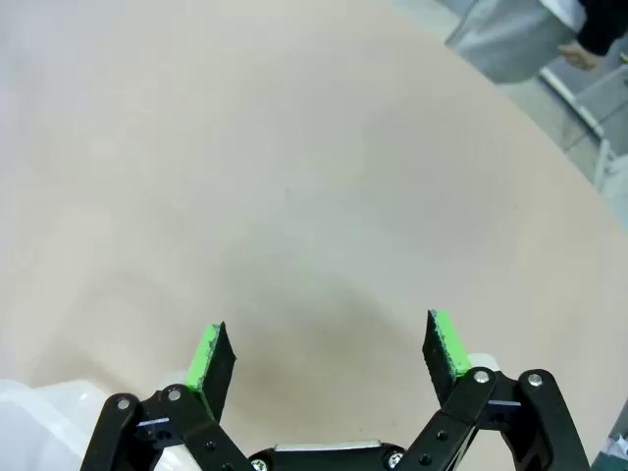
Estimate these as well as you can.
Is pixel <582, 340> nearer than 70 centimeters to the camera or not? Yes
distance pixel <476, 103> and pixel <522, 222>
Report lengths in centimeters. 11.5 centimeters
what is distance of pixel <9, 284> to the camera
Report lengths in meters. 0.210 meters
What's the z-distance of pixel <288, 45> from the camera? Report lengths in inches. 10.4 inches
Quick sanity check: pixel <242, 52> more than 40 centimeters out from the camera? No
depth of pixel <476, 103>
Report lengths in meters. 0.284 meters
